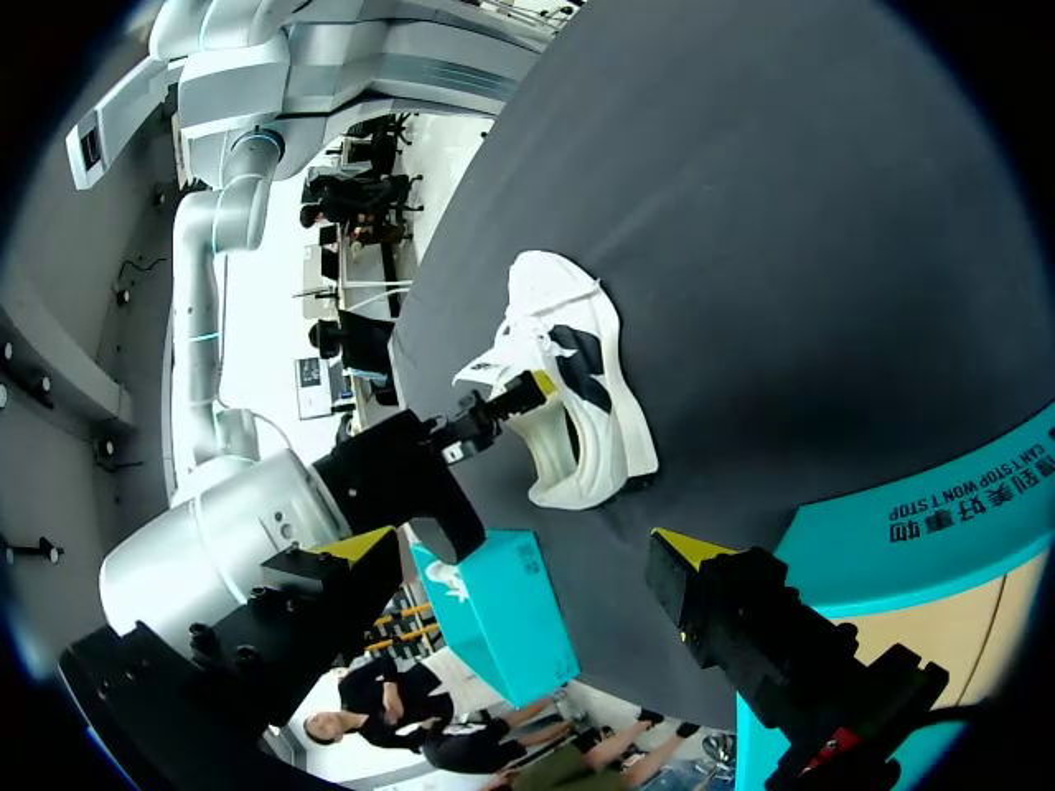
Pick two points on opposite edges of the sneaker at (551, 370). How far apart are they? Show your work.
True span: about 21.8 cm
Endpoints: (510, 304), (624, 485)
Span in the image = sqrt((624 - 510)^2 + (485 - 304)^2) = 214 px
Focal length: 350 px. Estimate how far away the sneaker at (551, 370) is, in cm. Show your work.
Distance from the camera = focal length * true span / span in the image = 350 * 21.8 / 214 = 35.7 cm
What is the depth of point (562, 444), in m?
0.338
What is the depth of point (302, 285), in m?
3.015
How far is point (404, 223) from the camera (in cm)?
328.0
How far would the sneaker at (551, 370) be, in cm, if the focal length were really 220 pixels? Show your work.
Distance from the camera = focal length * true span / span in the image = 220 * 21.8 / 214 = 22.4 cm
